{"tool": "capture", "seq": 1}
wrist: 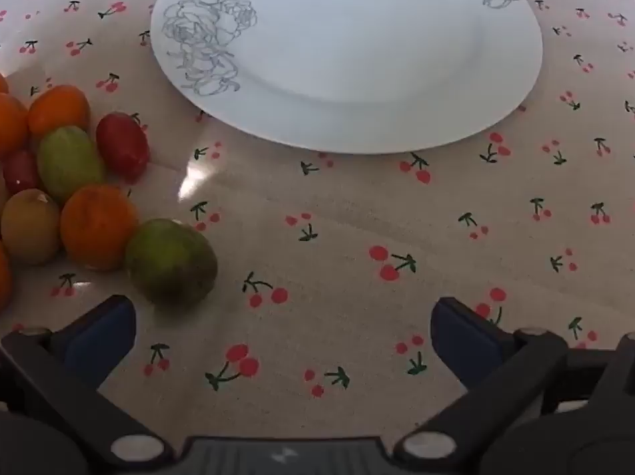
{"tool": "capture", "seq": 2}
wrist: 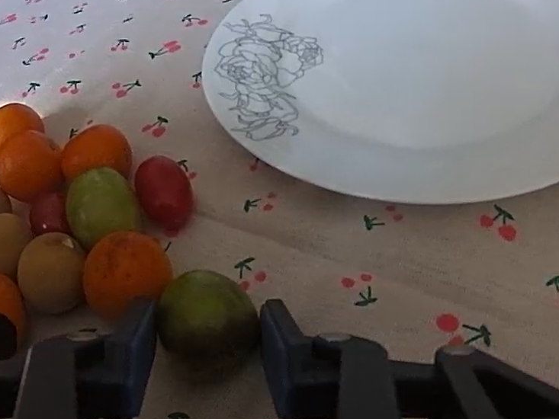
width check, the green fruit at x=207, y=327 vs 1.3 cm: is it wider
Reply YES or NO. YES
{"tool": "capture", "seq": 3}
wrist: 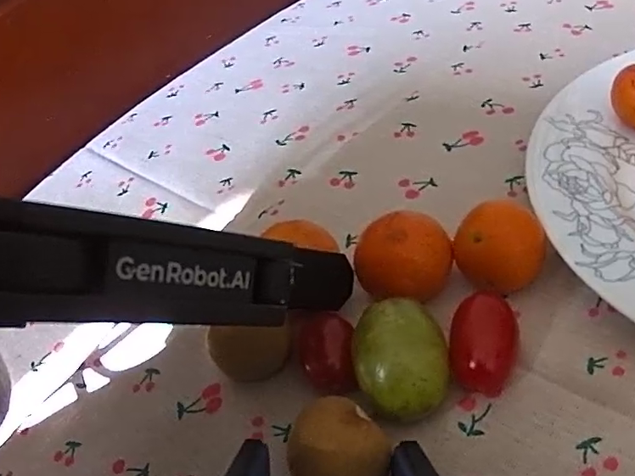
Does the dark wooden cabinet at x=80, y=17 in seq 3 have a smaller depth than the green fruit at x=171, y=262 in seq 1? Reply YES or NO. NO
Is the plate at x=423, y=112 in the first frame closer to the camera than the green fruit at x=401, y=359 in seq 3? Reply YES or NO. NO
